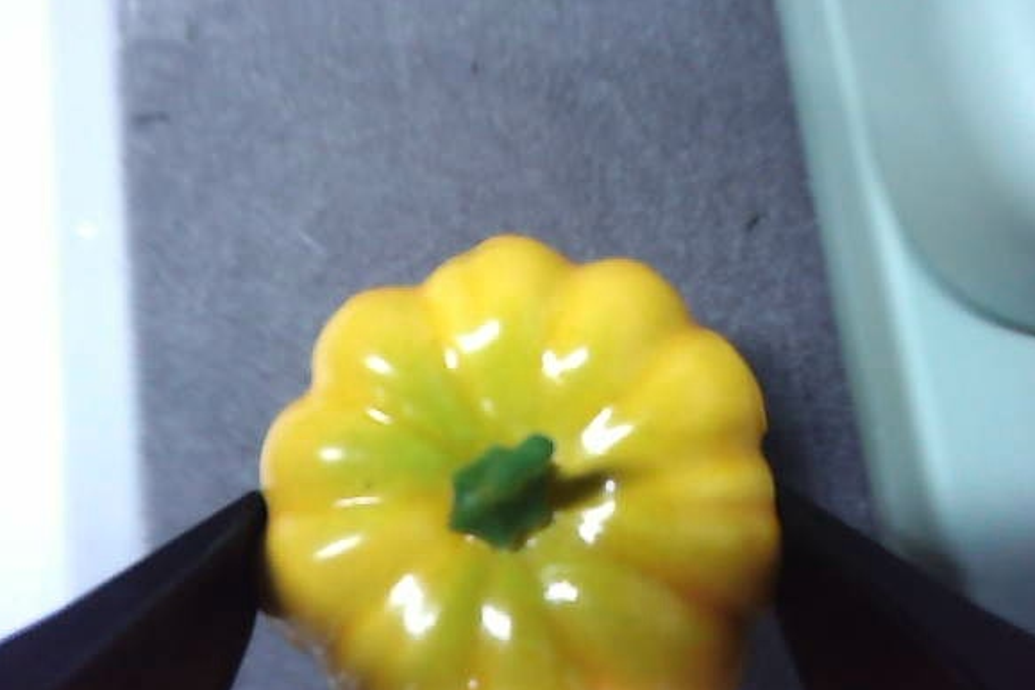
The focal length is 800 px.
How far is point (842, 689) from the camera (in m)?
0.095
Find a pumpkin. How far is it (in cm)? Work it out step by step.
Pixel: (644, 415)
Edge pixels: (265, 495), (774, 495)
Apparent size = 774 − 265 = 509 px
Actual size ≈ 7.2 cm
Distance from the camera = focal length × actual size / apparent size = 800 × 7.2 / 509 = 11.3 cm
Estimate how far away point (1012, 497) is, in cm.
11.1
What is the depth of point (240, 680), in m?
0.168
